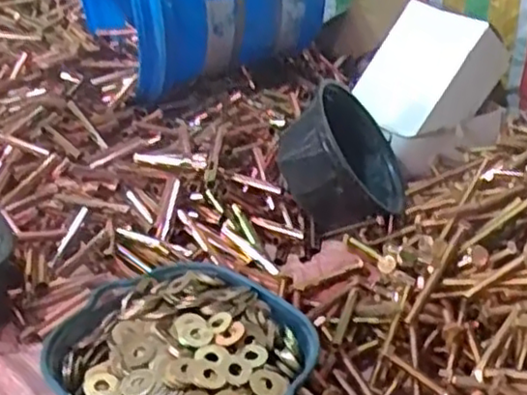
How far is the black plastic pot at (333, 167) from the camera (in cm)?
82.0
